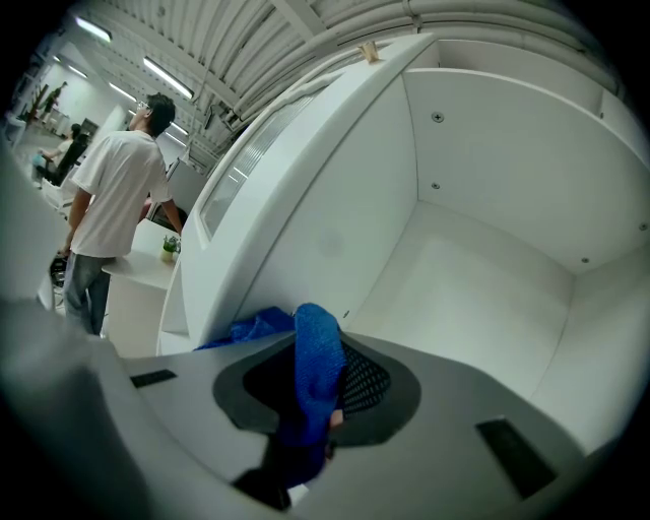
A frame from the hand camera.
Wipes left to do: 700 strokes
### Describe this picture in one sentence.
A fisheye view shows a blue cloth in front of a curved white cabinet-like structure, with a person in a white shirt standing at the left in a bright indoor workspace.

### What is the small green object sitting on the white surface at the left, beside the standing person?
A small potted plant

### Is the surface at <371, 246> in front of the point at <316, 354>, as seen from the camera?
no

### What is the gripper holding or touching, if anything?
Blue fabric

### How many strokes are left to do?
There are 700 strokes left to do.

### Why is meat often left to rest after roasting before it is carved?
Resting helps the meat hold on to its juices when it is cut.

